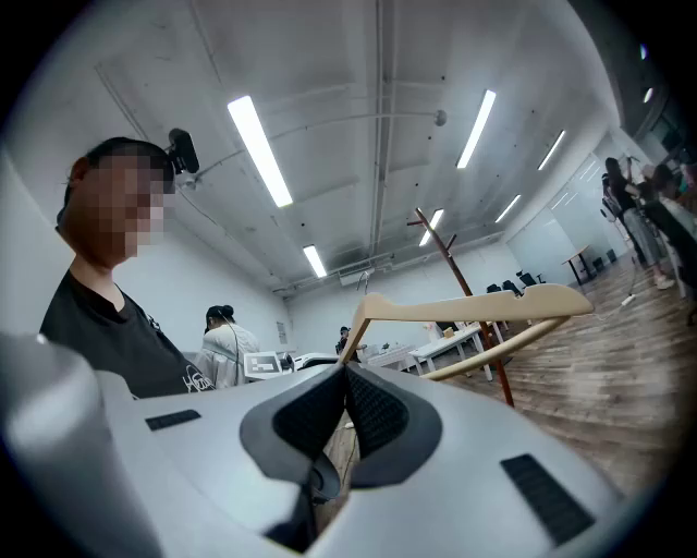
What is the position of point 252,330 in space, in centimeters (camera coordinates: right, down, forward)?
(-164.5, 86.4, 253.5)

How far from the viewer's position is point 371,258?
3959mm

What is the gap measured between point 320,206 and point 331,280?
2357 mm

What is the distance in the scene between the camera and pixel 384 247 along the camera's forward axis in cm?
449.4

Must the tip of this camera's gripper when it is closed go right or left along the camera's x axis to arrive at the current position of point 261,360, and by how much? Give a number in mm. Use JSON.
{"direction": "left", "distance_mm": 142}

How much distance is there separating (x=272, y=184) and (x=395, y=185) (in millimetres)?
2373

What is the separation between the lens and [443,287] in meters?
4.462

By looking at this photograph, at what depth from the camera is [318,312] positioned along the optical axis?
4375 mm

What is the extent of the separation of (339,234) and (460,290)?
3.890 meters

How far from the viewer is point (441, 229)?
4.573 m

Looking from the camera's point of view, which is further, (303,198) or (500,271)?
(500,271)

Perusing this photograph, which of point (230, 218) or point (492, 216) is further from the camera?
point (492, 216)

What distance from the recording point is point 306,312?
14.404 ft

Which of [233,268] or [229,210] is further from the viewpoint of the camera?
[233,268]

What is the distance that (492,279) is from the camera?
4410 millimetres

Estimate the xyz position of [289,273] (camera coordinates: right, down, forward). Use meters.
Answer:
(-1.408, -0.176, 3.811)

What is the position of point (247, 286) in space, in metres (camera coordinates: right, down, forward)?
(-1.921, 0.109, 2.878)

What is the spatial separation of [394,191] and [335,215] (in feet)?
4.245

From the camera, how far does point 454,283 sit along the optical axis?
14.695 feet

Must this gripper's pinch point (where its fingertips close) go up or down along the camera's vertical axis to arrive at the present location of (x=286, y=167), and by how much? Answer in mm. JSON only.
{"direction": "up", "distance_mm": 1540}

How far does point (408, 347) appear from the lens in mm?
3110

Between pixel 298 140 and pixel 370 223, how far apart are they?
217.1cm

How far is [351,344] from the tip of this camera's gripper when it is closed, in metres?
0.189

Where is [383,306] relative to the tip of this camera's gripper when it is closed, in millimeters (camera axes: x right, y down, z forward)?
(58, -15, 124)

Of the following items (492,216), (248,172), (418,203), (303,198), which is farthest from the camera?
(492,216)

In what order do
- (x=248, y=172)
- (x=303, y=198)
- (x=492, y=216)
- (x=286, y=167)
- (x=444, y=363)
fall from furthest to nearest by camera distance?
(x=492, y=216) > (x=444, y=363) > (x=303, y=198) > (x=286, y=167) > (x=248, y=172)

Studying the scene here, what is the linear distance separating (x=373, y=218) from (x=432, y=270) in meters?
2.719
